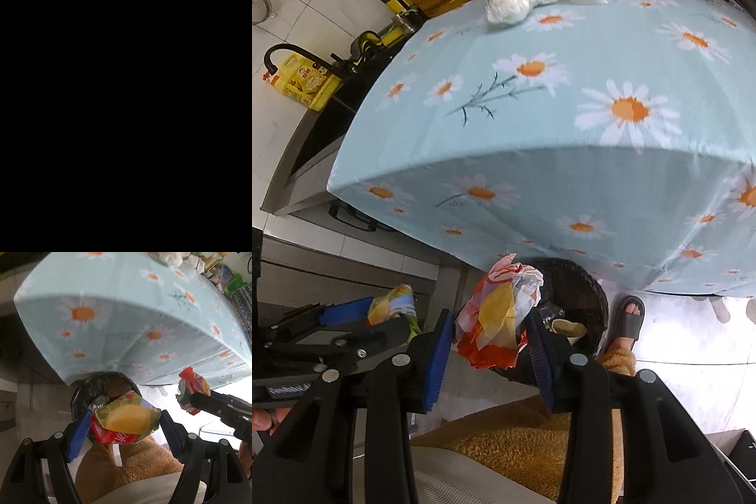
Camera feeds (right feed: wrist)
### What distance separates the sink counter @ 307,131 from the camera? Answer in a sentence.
Its depth is about 450 millimeters.

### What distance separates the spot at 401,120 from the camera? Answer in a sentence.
Its depth is about 173 millimeters.

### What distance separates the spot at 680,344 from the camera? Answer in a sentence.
Its depth is about 685 millimeters.

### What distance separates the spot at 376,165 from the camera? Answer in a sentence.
Its depth is about 169 millimeters.

